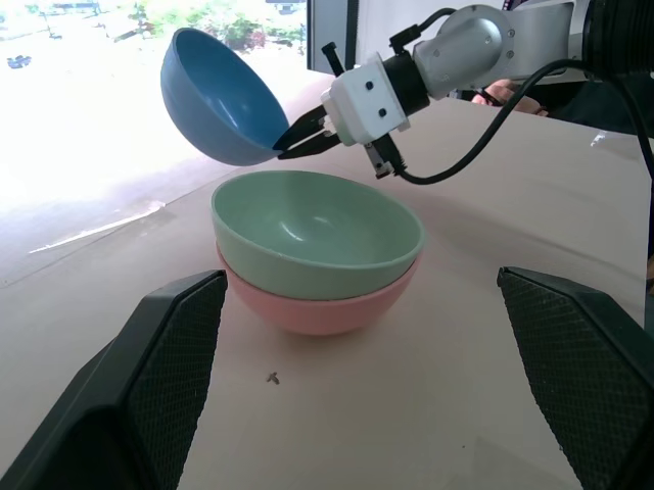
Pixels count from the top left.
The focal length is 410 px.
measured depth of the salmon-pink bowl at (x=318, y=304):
21 cm
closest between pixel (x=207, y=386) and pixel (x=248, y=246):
Pixel (x=207, y=386)
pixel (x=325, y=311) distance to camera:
21 cm
